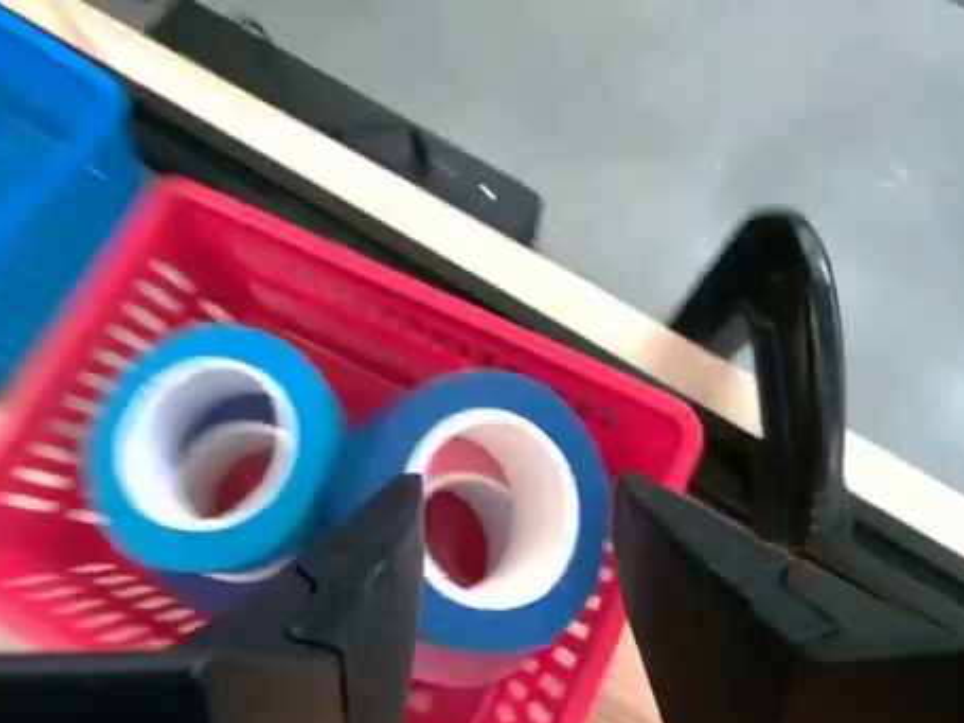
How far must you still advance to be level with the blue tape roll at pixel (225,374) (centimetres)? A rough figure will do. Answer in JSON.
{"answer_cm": 6}

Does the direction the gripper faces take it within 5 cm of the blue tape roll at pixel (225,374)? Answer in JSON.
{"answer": false}

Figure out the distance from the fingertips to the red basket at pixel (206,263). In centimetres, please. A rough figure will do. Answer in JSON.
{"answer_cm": 13}

